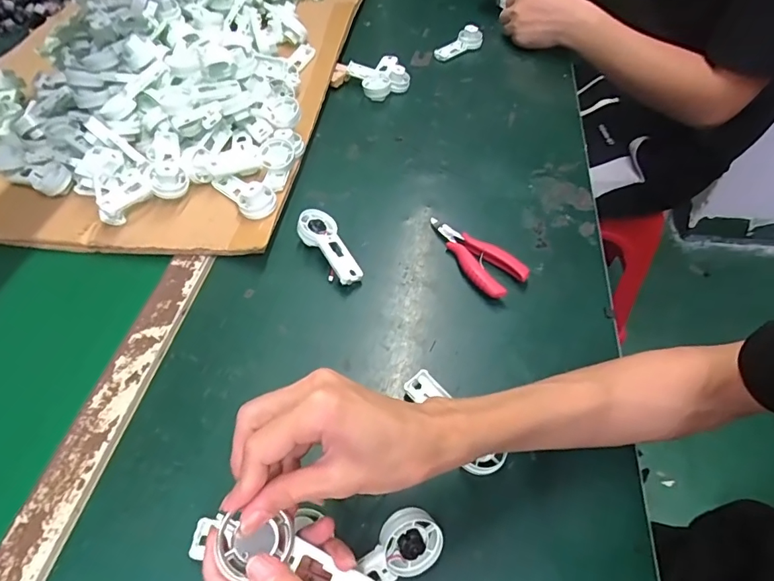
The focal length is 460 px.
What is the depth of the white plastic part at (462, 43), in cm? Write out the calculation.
Opposite edges: (437, 60), (478, 27)
True size across the line of sight ≈ 8.8 cm
Size in pixels = √((478 − 437)² + (60 − 27)²) = 53 px
Distance from the camera = focal length × true size / size in pixels = 460 × 8.8 / 53 = 76.4 cm
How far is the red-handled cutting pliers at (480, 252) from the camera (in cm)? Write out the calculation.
Opposite edges: (434, 217), (521, 282)
True size across the line of sight ≈ 11.3 cm
Size in pixels = √((521 − 434)² + (282 − 217)²) = 109 px
Distance from the camera = focal length × true size / size in pixels = 460 × 11.3 / 109 = 47.7 cm
